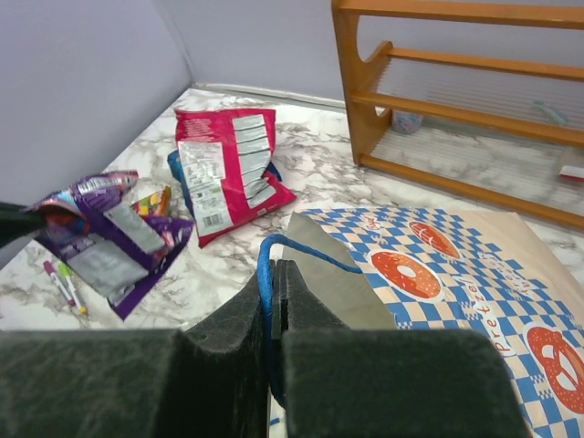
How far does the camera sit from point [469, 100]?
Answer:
Estimated at 55.5 centimeters.
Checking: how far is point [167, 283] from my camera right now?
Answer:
I'd say 61.4 centimeters.
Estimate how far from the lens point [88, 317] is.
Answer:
I'd say 61.0 centimeters.
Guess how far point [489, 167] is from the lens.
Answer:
I'd estimate 60.5 centimeters.
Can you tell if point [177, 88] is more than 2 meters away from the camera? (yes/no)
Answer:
no
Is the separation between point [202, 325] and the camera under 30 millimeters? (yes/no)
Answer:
no
